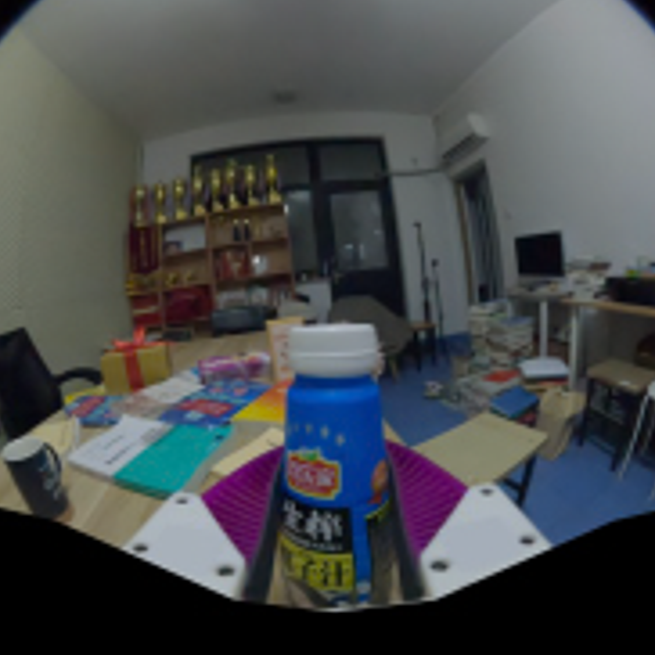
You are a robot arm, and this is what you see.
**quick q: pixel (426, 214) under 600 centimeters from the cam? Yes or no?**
yes

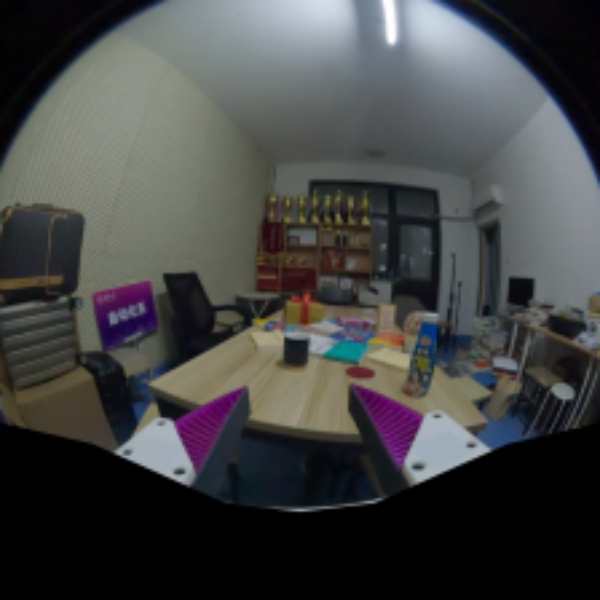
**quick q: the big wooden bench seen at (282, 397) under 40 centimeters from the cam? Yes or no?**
no

